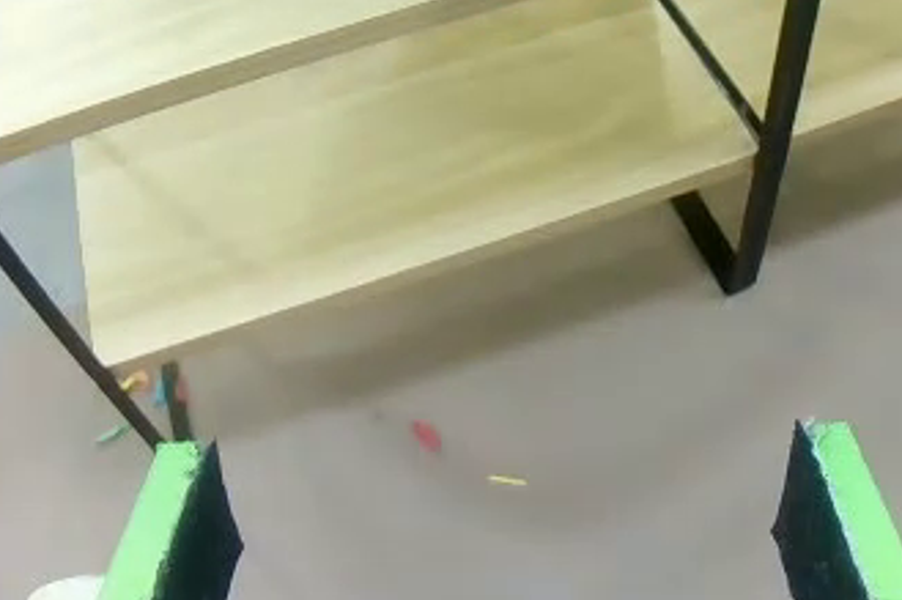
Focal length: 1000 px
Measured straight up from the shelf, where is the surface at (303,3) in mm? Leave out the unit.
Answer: 0
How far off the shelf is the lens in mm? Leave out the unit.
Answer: 276
